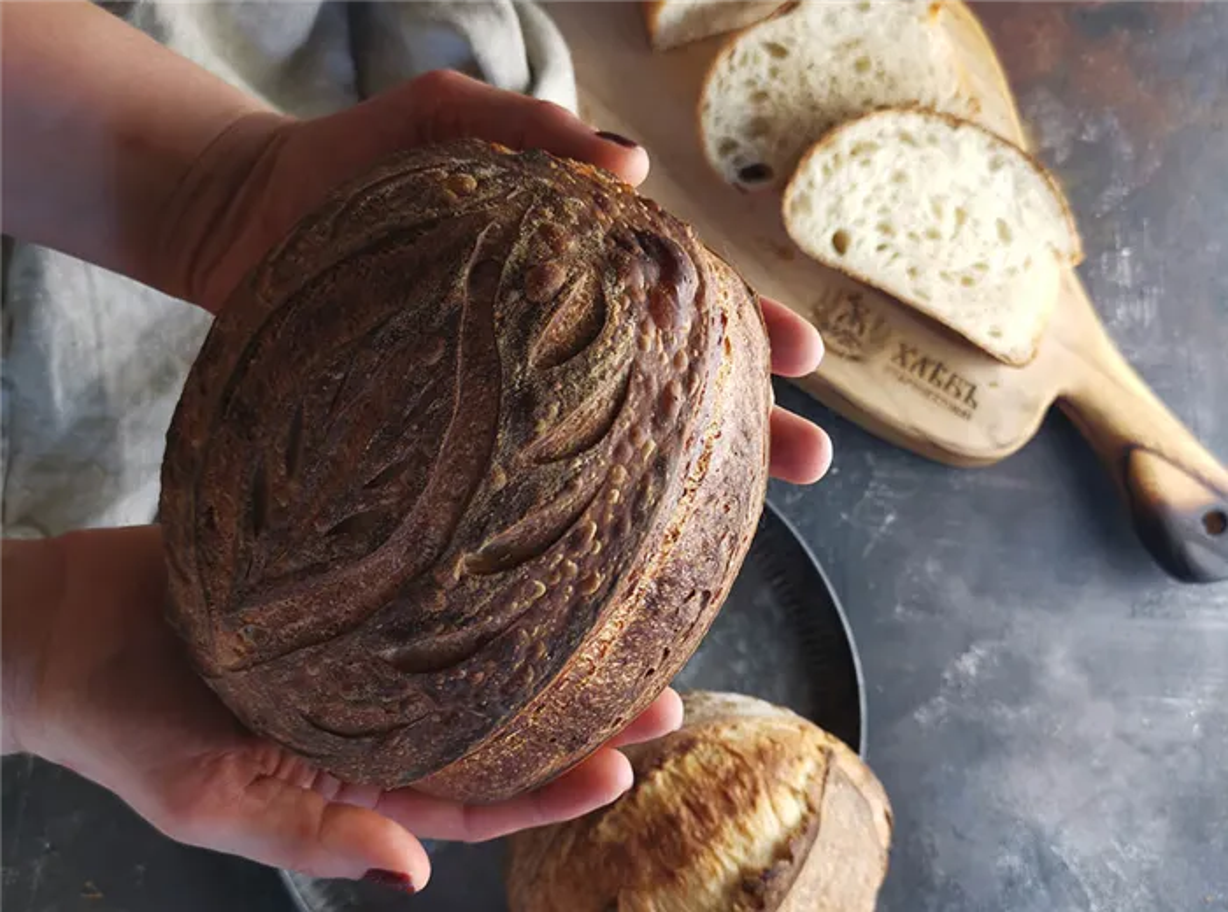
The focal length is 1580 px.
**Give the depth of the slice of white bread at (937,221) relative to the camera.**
About 68.0 centimetres

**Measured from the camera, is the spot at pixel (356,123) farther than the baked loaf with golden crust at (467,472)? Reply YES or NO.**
YES

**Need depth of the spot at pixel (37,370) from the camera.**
About 58.0 centimetres

